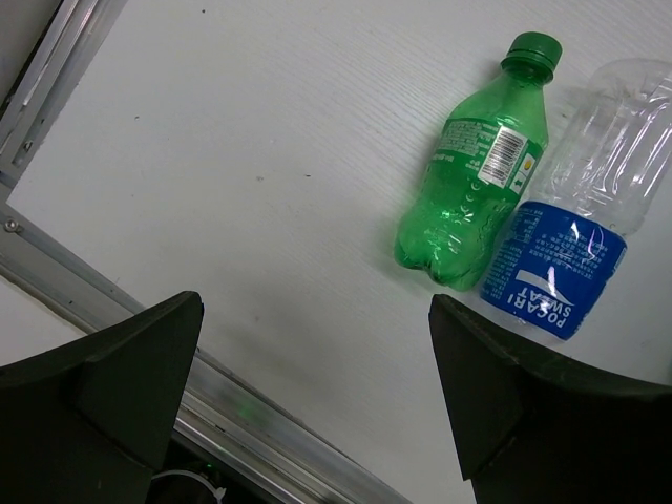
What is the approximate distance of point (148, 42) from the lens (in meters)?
0.298

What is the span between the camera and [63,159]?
312mm

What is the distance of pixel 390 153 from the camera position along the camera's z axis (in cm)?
29.3

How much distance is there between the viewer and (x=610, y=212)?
23.9 cm

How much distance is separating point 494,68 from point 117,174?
28.3 cm

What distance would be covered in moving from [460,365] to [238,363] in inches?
9.32

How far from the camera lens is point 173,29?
11.63 inches

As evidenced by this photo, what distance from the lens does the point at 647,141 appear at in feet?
0.791

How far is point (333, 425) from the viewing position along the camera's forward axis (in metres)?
0.318

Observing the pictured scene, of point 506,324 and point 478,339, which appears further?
point 506,324

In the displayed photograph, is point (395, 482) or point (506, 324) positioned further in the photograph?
point (395, 482)

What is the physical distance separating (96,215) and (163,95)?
106 mm

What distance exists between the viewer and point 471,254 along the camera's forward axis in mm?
247

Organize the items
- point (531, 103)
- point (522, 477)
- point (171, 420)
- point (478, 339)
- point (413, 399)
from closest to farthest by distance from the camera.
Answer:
point (522, 477)
point (478, 339)
point (171, 420)
point (531, 103)
point (413, 399)

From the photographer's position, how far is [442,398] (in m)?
0.309

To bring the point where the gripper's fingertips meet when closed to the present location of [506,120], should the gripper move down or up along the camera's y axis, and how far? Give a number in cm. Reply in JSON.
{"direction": "up", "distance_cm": 9.2}

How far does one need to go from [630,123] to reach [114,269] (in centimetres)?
36.7

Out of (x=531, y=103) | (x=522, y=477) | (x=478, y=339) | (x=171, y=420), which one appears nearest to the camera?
(x=522, y=477)

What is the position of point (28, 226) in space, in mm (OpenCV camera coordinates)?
(-237, -24, 323)

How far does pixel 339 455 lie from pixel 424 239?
19.0 cm

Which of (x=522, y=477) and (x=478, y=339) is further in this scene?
(x=478, y=339)

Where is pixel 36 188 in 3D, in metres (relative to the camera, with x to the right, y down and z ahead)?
(-0.226, -0.052, 0.316)

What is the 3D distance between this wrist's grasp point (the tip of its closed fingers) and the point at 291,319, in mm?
167

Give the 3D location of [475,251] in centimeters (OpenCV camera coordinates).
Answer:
(8.8, -0.3, 24.7)

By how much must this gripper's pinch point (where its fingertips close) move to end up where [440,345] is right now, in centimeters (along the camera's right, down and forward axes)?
(4.3, 1.3, -1.3)

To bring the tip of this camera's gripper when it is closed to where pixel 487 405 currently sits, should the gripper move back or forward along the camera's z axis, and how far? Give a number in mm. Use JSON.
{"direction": "back", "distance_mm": 55}

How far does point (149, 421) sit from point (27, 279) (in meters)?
0.297
